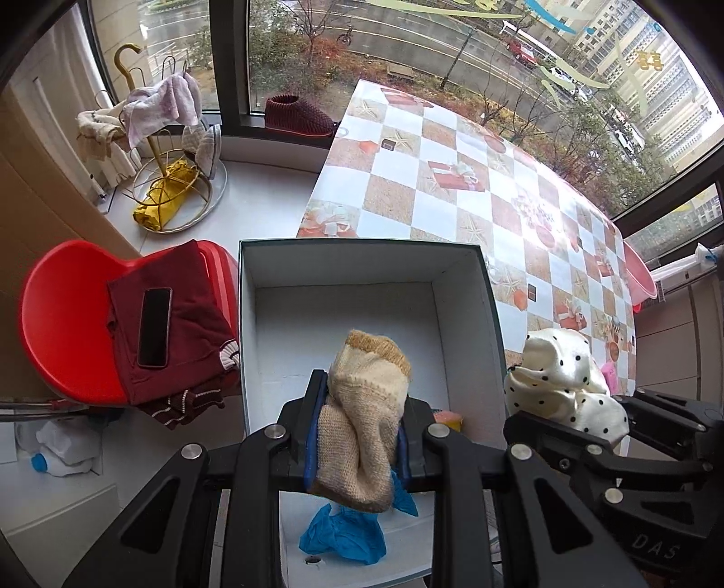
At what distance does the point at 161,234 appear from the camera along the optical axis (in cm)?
79.9

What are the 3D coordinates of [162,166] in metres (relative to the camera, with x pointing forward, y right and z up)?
(0.652, -0.622, 0.460)

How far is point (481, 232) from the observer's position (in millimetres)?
365

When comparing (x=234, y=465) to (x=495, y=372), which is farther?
(x=495, y=372)

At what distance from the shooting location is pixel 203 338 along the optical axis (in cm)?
46.5

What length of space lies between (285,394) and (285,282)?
0.110 metres

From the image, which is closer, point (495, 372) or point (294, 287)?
point (495, 372)

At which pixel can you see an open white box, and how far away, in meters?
(362, 262), 0.245 meters

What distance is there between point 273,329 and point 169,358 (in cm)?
33.1

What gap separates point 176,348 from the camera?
451mm

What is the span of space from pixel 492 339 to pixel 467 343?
38 mm

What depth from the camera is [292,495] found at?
22.6cm

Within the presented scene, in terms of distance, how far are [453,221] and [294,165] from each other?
0.814 metres

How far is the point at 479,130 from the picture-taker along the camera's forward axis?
426 mm

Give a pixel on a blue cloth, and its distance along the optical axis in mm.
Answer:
(343,533), 194 mm

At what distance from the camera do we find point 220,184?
88.1cm

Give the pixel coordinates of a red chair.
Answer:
[63,326]

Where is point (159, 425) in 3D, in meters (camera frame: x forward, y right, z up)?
(0.657, -0.611, -0.365)

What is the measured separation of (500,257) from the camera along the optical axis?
0.362 metres

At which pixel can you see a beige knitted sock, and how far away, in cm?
(362, 407), 8.2 cm
